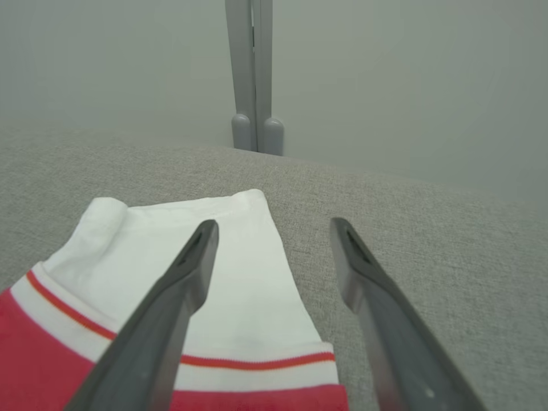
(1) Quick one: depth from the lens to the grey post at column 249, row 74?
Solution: 49.0 centimetres
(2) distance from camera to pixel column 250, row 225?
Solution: 18.2 centimetres
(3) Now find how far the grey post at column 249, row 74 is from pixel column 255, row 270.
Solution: 42.6 centimetres
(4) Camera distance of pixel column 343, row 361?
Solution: 12.9 centimetres
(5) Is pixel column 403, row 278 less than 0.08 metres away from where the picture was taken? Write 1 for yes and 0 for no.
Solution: 0
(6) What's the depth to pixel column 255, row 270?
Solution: 16.0 centimetres
